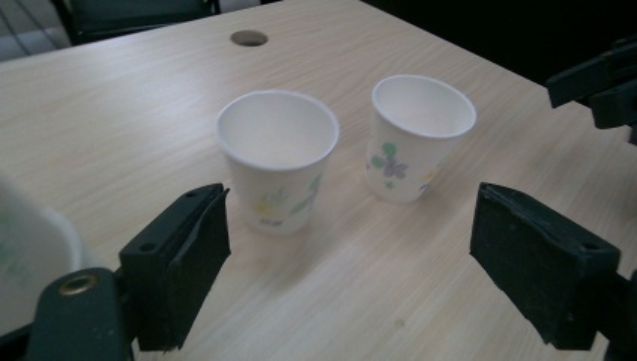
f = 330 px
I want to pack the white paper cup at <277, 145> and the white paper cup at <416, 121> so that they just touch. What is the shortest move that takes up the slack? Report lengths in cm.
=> 2.9 centimetres
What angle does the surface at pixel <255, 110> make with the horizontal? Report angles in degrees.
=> 74 degrees
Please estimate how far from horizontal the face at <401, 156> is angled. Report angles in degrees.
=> 84 degrees
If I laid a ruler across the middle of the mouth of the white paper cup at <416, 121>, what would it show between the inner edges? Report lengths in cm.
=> 6.2 centimetres
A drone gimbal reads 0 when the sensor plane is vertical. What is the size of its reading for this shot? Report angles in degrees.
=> 48 degrees
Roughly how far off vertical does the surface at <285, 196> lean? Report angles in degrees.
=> 7 degrees
